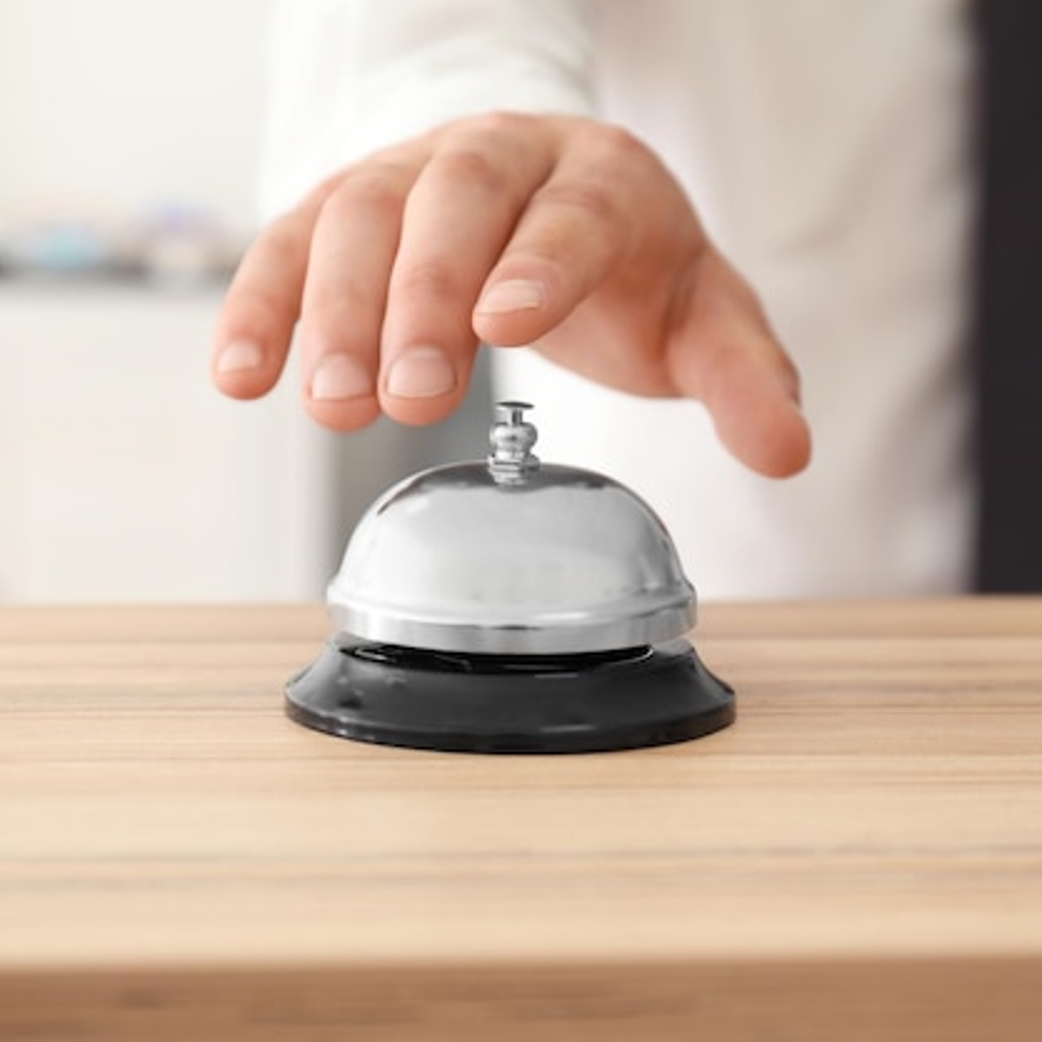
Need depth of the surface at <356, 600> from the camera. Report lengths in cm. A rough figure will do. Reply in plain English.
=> The surface at <356, 600> appears at a camera distance of 58 cm.
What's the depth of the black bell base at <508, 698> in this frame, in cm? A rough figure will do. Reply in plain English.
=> The z-distance from the camera to the black bell base at <508, 698> is 56 cm.
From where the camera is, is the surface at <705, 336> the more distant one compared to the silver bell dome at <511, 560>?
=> Yes.
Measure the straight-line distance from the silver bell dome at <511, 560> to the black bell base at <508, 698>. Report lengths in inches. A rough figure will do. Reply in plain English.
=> The real-world distance between the silver bell dome at <511, 560> and the black bell base at <508, 698> is approximately 1 in.
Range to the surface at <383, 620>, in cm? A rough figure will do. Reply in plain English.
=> The surface at <383, 620> lies at roughly 58 cm from the camera.
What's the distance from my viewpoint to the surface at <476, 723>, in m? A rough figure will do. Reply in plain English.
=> The distance from the camera to the surface at <476, 723> is 0.55 m.
